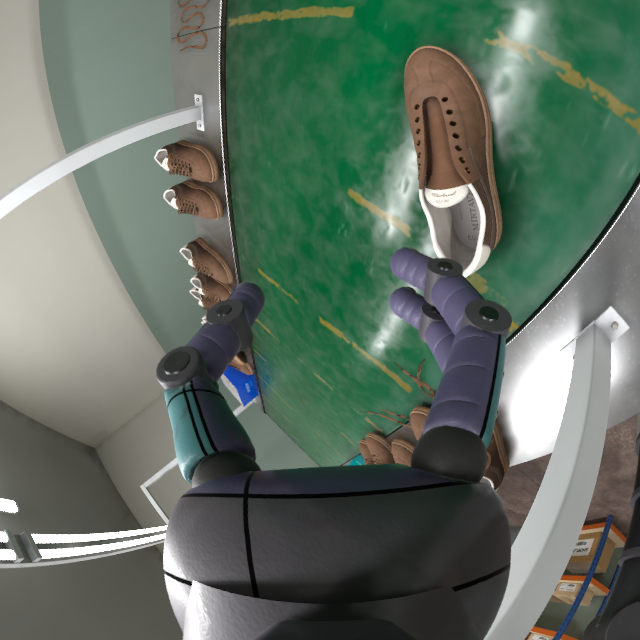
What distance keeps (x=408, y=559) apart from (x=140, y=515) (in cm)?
373.5

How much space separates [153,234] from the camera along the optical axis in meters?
1.84

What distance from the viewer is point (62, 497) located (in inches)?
51.70

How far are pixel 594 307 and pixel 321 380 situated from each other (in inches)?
30.92

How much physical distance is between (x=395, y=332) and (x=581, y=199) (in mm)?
387

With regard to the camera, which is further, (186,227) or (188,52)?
(186,227)

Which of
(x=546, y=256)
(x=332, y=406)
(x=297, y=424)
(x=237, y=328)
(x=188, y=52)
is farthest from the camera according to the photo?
(x=297, y=424)

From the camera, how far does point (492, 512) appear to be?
1.04 inches

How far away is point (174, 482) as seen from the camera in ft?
8.42

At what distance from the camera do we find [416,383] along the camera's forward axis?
55.7 centimetres

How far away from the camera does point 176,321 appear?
2.64m

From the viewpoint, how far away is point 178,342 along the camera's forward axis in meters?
2.85

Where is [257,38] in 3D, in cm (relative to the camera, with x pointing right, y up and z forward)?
(-10.6, 47.6, 30.4)

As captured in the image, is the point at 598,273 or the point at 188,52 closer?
the point at 598,273

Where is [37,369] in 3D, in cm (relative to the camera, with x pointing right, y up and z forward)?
(-232.1, -40.7, 148.9)

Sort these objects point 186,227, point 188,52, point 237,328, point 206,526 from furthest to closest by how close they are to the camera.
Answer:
point 186,227 > point 188,52 > point 237,328 > point 206,526

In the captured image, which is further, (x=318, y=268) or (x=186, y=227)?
(x=186, y=227)

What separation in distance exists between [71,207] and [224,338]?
6.548ft

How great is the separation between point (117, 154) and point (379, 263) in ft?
5.91

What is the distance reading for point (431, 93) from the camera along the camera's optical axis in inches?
7.61

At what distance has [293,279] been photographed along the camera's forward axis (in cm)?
67.3

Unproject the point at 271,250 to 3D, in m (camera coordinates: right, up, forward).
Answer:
(-0.117, 0.168, 0.669)

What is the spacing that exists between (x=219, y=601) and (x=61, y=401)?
10.350 ft
